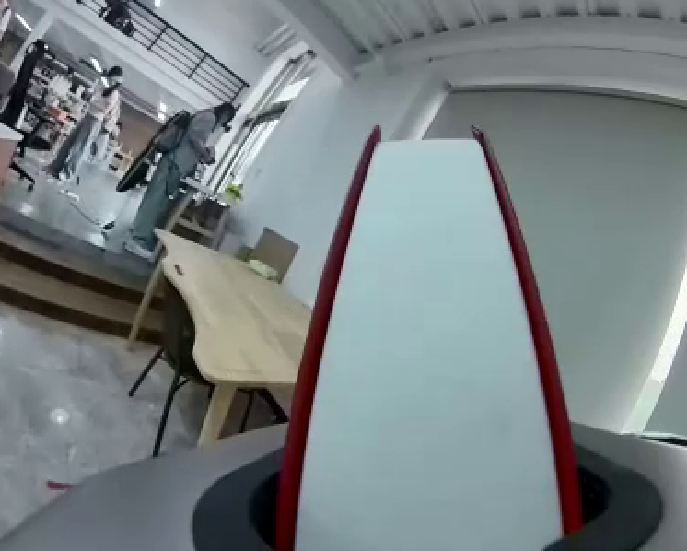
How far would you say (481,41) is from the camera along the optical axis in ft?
4.390

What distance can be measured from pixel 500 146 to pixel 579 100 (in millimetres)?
557

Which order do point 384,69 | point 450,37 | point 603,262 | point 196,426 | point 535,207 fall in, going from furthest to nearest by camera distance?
1. point 384,69
2. point 450,37
3. point 196,426
4. point 535,207
5. point 603,262

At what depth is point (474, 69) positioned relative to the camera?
1.499 m

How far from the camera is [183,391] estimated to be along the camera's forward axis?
1.535 metres

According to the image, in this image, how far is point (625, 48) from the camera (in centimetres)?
70.3

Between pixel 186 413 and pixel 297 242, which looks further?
pixel 297 242

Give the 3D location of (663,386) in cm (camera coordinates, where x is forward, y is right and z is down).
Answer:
(52.9, 110.6, 42.1)

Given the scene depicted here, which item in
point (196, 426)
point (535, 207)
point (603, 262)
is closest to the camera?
point (603, 262)

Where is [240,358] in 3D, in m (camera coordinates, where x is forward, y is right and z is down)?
(0.705, -0.264, 0.204)

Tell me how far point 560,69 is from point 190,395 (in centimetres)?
283.4

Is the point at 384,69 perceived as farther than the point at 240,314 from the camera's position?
Yes

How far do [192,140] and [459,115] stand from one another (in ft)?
7.144

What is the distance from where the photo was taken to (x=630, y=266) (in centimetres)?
72.7

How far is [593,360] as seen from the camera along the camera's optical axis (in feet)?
2.497

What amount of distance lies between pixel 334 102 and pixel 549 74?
6.411 feet

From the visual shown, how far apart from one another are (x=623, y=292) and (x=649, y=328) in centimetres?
18.3

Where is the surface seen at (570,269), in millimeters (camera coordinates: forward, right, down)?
(915, 939, -25)

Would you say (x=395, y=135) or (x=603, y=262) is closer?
(x=603, y=262)

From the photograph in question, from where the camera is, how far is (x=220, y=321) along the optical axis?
862 mm

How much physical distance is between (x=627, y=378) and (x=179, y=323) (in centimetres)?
173.2

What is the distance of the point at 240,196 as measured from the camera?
101.67 inches

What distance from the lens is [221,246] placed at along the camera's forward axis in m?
2.601
